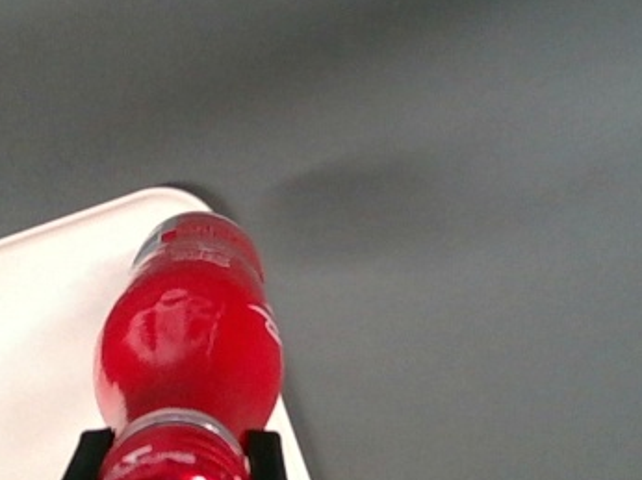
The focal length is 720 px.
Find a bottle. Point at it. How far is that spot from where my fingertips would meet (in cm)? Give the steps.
Where the fingertips would meet: at (171, 472), depth ≈ 15.5 cm
Bottle: at (190, 347), depth ≈ 16.1 cm
Forward = object depth − fingertip depth = 16.1 − 15.5 = 0.6 cm
Right of the fingertips ≈ 0.4 cm
Down from the fingertips ≈ -2.6 cm
Total distance = √(forward² + right² + down²) = √(0.6² + 0.4² + (-2.6)²) = 2.7 cm
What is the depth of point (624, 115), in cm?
37.7
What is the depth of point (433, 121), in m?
0.380
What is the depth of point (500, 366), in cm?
39.7
